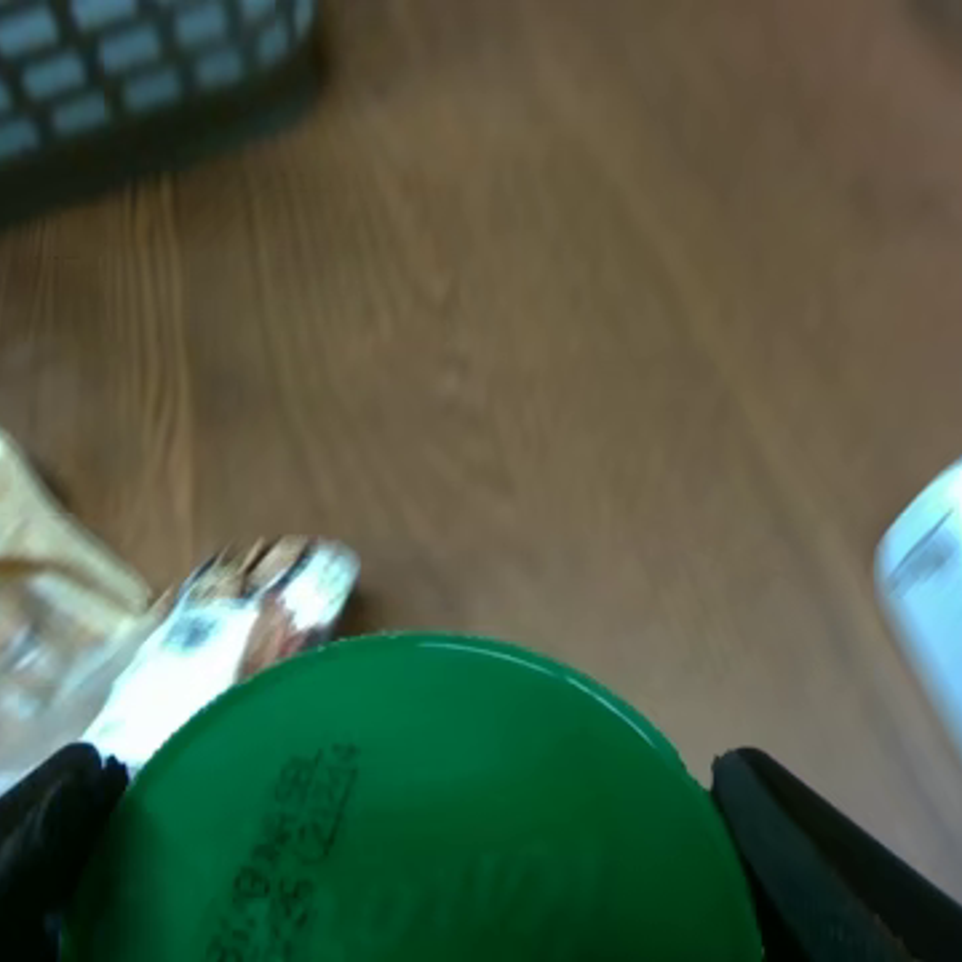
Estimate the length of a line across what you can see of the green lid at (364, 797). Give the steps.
Real span ≈ 5.3 cm
Edges: (126, 797), (706, 797)
Span in the image = 706 − 126 = 580 px
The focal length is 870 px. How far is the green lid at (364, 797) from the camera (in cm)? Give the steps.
Depth = focal length × real span ÷ span in the image = 870 × 5.3 ÷ 580 = 8.0 cm
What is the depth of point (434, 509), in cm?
32.9
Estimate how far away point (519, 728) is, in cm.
8.1
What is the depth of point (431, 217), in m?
0.408
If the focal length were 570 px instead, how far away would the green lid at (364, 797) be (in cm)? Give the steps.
Depth = focal length × real span ÷ span in the image = 570 × 5.3 ÷ 580 = 5.2 cm
